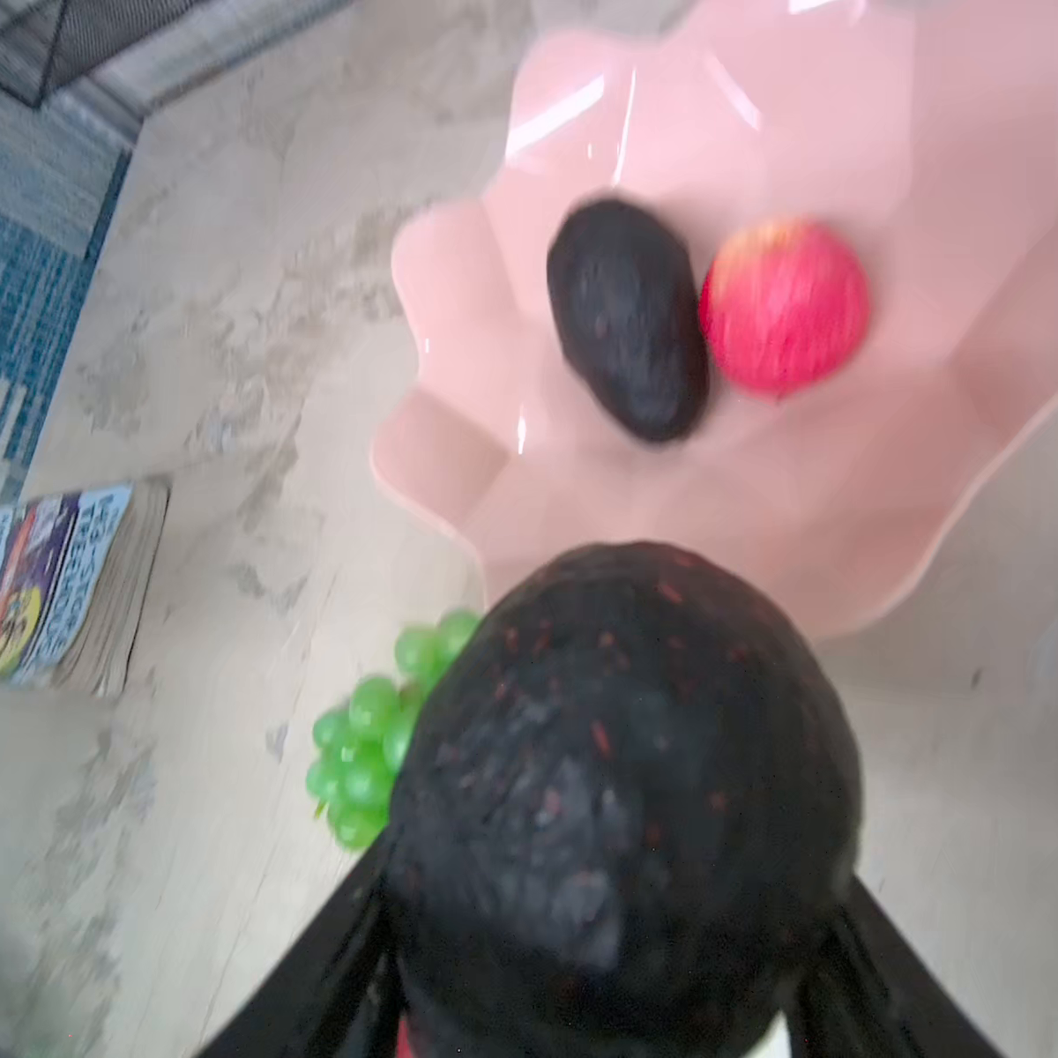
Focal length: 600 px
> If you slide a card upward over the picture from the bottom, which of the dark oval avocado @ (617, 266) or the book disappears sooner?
the book
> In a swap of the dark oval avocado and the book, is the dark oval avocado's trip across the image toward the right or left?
left
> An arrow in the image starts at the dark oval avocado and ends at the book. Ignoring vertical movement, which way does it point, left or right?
left
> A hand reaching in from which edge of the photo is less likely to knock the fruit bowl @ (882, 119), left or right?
left
